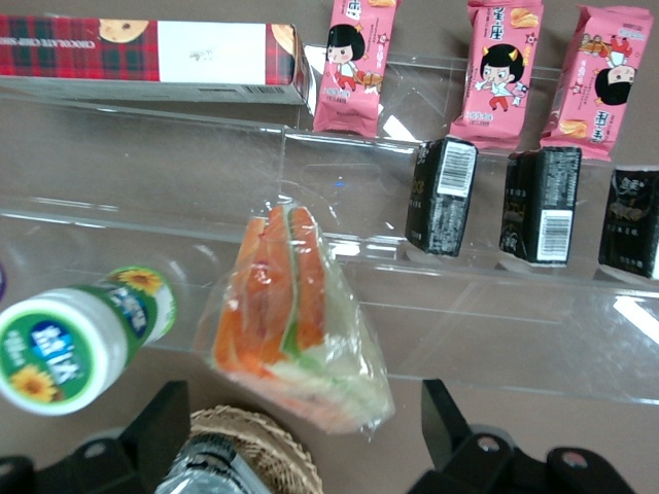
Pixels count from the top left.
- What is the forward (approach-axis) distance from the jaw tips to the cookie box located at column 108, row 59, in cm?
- 14 cm
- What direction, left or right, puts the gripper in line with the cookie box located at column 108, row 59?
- Left
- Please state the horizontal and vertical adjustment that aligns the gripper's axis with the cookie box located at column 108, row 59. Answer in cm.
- Left by 15 cm / up by 17 cm
